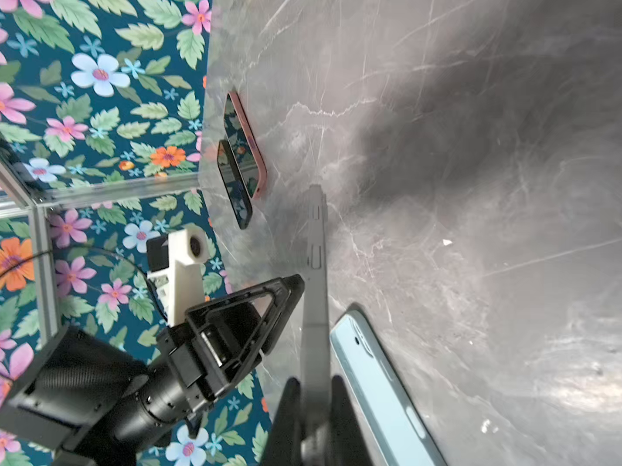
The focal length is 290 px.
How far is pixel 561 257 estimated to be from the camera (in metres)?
0.135

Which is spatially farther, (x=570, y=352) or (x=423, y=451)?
(x=423, y=451)

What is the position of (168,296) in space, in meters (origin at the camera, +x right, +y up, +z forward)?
(-0.134, -0.056, 0.276)

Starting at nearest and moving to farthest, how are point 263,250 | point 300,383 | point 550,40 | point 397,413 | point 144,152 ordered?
point 300,383
point 550,40
point 397,413
point 263,250
point 144,152

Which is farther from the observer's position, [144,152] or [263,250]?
[144,152]

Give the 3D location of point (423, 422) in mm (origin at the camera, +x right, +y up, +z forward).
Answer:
(92, -146, 245)

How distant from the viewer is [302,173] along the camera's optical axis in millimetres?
324

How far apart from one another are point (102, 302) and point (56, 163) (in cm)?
33.0

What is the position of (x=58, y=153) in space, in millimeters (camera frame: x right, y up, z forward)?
(-574, 171, 658)

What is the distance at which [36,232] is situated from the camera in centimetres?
71.8

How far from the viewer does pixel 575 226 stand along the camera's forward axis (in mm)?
128

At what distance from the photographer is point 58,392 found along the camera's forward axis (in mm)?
223

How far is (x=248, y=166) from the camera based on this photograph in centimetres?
44.8

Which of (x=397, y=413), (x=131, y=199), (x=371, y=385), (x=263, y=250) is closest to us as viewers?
(x=397, y=413)

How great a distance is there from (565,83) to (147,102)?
72.0 centimetres

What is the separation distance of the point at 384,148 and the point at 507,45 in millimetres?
90

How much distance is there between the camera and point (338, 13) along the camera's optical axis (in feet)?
0.732

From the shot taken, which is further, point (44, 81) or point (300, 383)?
point (44, 81)

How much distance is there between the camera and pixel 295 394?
8.3 cm

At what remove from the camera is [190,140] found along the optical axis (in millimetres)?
785

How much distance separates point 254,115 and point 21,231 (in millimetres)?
741

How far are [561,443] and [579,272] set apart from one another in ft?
0.292

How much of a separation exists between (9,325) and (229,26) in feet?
2.550
